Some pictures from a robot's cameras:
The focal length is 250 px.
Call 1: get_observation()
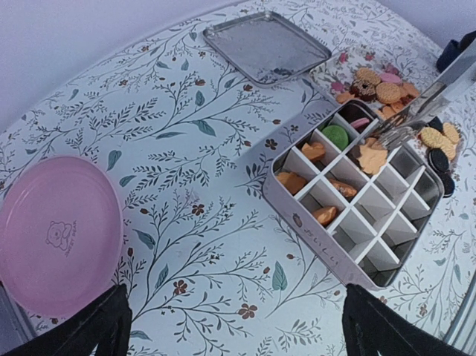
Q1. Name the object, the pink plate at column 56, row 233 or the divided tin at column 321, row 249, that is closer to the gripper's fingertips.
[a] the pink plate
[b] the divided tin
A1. b

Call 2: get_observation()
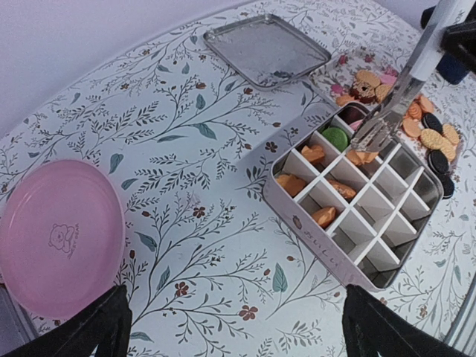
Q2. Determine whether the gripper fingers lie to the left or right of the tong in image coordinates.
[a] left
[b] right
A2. a

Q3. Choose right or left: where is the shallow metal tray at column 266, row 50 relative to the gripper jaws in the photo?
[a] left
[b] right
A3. b

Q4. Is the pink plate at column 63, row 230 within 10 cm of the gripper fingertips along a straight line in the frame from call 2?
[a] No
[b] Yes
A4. a

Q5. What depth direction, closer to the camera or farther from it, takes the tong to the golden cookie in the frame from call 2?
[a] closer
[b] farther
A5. b

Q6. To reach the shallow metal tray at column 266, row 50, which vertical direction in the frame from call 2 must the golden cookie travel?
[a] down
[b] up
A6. b

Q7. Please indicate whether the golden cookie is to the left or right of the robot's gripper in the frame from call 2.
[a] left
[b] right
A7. b

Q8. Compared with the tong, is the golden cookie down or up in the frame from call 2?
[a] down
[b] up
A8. a

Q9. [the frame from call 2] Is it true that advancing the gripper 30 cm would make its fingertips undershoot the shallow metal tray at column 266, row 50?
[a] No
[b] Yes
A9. b

